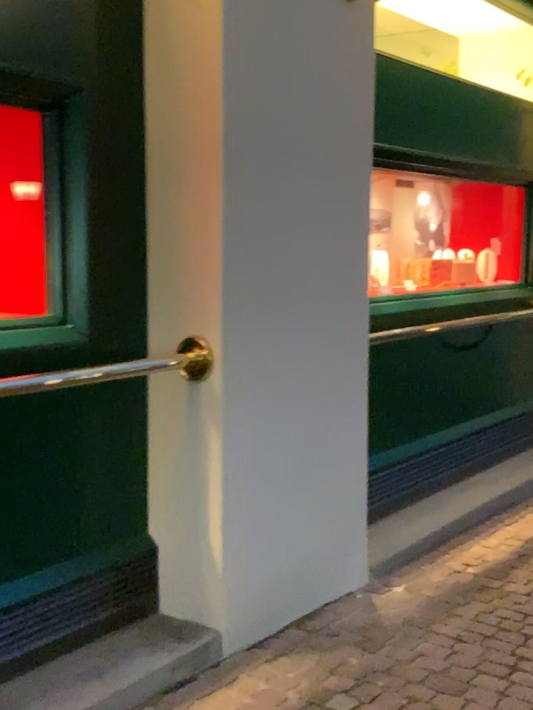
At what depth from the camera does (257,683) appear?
9.87 feet

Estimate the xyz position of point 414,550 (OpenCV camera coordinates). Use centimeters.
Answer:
(66, 87, 435)

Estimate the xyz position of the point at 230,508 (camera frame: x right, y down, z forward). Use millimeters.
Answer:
(-118, 506, 3218)

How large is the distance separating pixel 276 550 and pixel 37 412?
3.48 feet

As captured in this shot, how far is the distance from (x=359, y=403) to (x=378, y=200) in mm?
1335

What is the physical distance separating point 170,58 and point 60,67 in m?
0.41

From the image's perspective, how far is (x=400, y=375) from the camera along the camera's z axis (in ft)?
15.9

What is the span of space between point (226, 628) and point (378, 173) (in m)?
2.32

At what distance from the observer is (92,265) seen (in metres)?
3.09

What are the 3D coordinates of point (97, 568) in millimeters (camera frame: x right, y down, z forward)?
(-539, 680, 3104)

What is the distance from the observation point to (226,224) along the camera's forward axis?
3099mm

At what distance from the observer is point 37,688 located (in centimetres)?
272

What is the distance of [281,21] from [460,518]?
2.61 m

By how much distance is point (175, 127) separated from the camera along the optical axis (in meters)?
3.12

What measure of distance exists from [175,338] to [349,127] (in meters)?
1.04

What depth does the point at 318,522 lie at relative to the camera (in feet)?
12.1

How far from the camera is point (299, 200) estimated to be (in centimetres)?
344

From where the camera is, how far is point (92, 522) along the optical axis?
311cm
